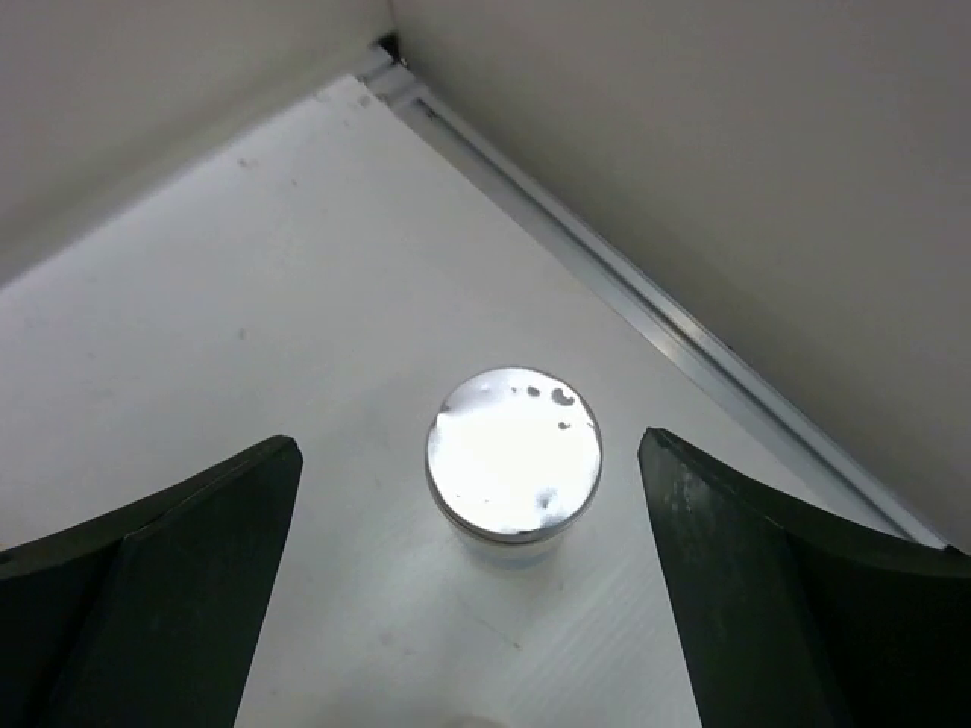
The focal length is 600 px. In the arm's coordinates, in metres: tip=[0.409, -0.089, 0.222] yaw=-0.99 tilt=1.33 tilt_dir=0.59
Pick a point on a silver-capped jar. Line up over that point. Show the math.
Silver-capped jar: pixel (513, 454)
Where the gripper would land: (482, 489)
Error right in the image ≈ 0.010 m
Error up in the image ≈ 0.011 m
Image right, in the arm's axes = (cos(yaw), sin(yaw)) = (cos(-0.99), sin(-0.99)) = (0.549, -0.836)
Image up, in the arm's axes = (-sin(yaw), cos(yaw)) = (0.836, 0.549)
Move = error right * image right + error up * image up = 0.010 * (0.549, -0.836) + 0.011 * (0.836, 0.549) = (0.015, -0.002) m
Goal = tip + move = (0.409, -0.089) + (0.015, -0.002) = (0.424, -0.091) m
Length of the move = sqrt(0.015^2 + (-0.002)^2) = 0.015 m
Lined up to begin with (within 0.02 m)? 0.015 < 0.02, so yes
